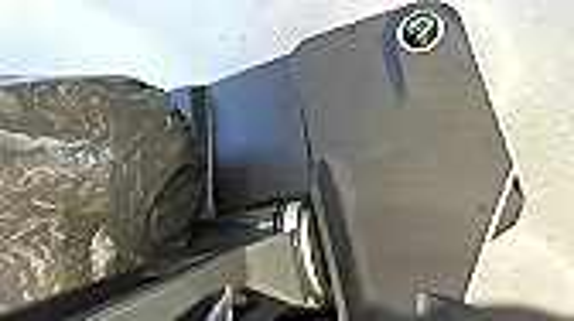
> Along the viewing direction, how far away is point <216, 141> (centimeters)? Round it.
53 centimetres
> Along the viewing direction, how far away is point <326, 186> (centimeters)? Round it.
40 centimetres
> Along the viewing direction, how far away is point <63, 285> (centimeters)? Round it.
24 centimetres
